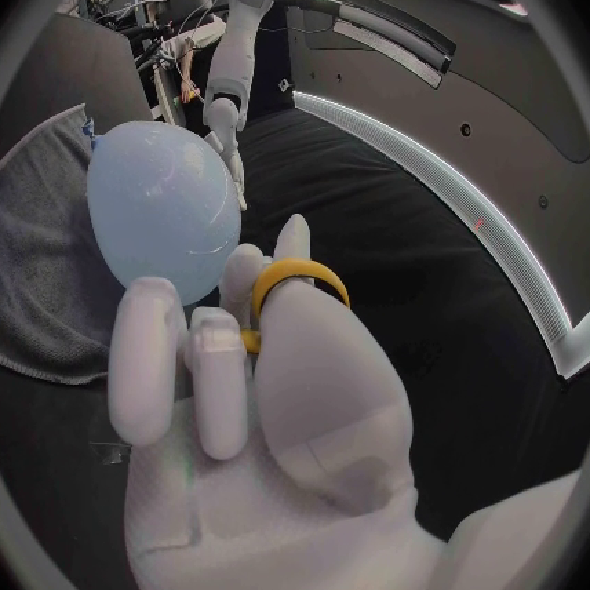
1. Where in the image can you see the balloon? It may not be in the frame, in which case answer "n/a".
(163, 201)
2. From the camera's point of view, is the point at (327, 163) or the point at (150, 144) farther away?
The point at (327, 163)
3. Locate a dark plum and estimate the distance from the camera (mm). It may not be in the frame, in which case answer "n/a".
n/a
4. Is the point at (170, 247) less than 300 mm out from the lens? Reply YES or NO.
YES
